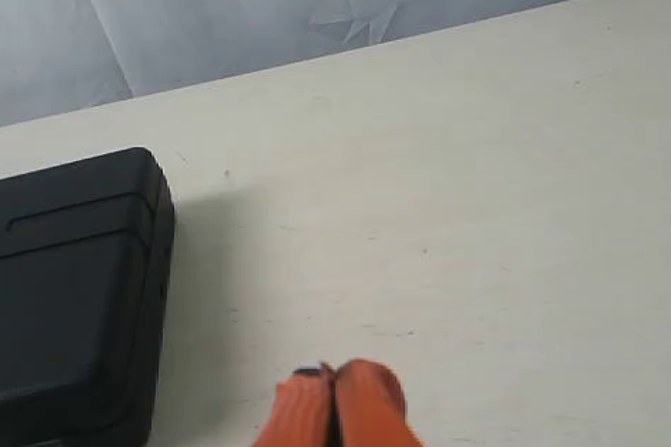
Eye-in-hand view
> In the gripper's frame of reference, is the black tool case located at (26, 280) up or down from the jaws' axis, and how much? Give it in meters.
down 0.080 m
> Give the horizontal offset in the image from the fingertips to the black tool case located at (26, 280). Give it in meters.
left 0.159 m
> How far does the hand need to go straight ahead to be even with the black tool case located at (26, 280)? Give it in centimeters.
~23.4 cm
